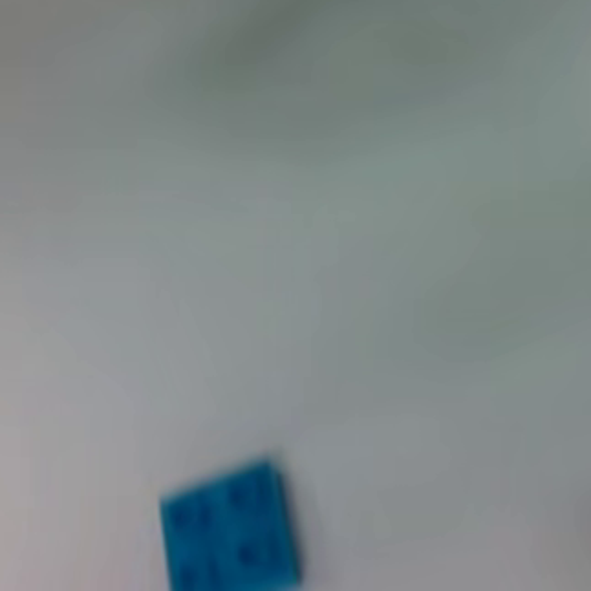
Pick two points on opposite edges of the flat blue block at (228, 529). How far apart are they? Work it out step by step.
Physical size: about 3.5 cm
Opposite edges: (164, 538), (293, 522)
Size in the image = sqrt((293 - 164)^2 + (538 - 522)^2) = 130 px
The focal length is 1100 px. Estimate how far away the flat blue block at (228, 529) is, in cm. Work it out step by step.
Distance from the camera = focal length * physical size / size in the image = 1100 * 3.5 / 130 = 29.6 cm
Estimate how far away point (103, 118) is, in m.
0.395
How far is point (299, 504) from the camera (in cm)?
29.5
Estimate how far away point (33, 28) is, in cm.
43.2
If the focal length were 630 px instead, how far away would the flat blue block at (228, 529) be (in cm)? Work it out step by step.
Distance from the camera = focal length * physical size / size in the image = 630 * 3.5 / 130 = 17.0 cm
